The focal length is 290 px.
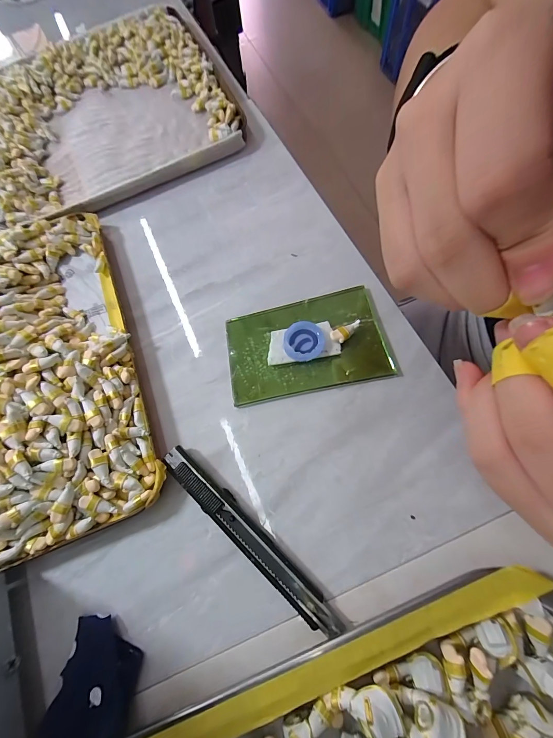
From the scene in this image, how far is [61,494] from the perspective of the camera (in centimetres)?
15.7

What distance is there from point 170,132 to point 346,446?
0.326 m

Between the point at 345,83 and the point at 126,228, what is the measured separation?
1714mm

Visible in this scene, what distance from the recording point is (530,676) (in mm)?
117

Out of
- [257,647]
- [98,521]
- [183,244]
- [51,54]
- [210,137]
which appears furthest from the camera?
[51,54]

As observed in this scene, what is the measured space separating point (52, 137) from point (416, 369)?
1.302 ft

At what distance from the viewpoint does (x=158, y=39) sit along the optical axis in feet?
1.094

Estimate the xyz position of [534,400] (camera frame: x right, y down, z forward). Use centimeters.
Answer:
(8.6, 1.2, 10.0)

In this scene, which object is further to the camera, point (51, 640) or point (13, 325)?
point (13, 325)

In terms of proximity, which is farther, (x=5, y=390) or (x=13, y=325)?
(x=13, y=325)

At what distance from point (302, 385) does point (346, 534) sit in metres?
0.092

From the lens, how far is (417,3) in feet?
4.261

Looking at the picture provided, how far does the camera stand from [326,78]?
4.891ft

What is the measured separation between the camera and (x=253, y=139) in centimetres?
29.1

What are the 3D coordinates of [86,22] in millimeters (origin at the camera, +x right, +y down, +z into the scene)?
(-265, -470, 462)

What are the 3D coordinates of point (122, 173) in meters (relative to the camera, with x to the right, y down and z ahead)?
(-0.139, -0.169, 0.281)

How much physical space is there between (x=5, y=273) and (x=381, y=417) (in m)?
0.283

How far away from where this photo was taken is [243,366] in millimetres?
199

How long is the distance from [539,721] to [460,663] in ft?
0.115

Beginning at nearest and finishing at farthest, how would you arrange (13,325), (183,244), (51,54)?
(13,325) < (183,244) < (51,54)

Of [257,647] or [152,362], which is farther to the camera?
[152,362]

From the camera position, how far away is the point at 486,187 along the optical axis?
0.089 meters

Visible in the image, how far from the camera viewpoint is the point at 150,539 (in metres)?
0.162
